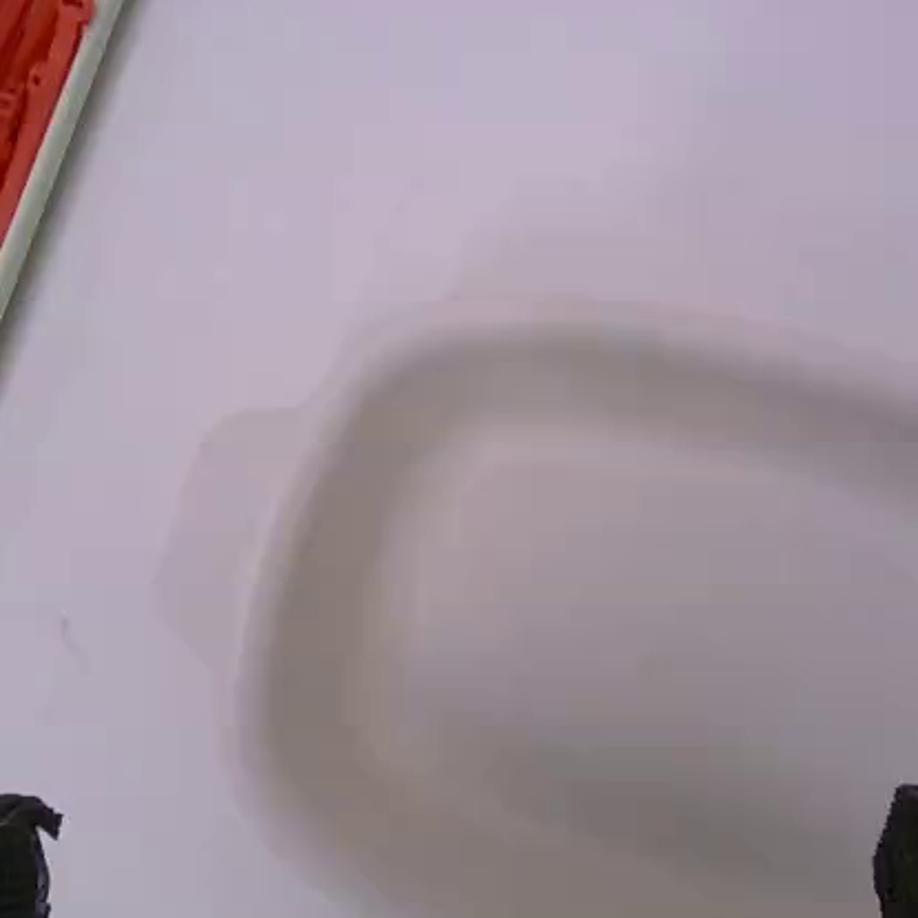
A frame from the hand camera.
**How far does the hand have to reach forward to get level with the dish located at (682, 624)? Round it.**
approximately 12 cm

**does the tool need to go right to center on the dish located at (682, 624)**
yes

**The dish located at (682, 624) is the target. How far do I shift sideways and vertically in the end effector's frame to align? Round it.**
right 5 cm, down 5 cm

